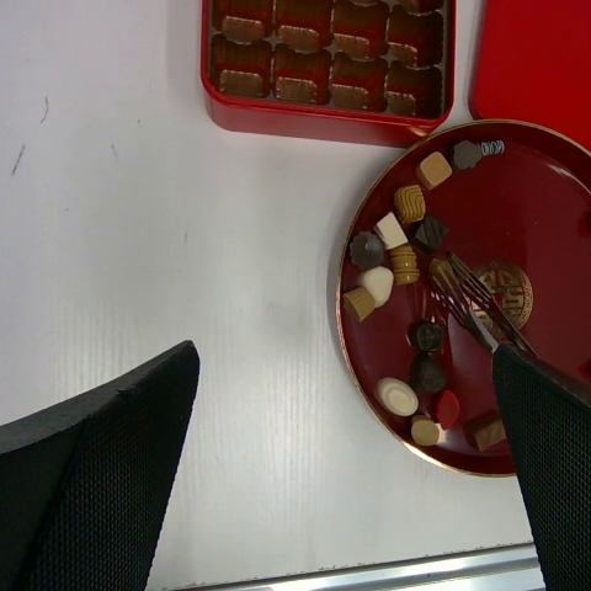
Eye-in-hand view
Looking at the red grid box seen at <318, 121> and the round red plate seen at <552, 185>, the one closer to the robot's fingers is the red grid box.
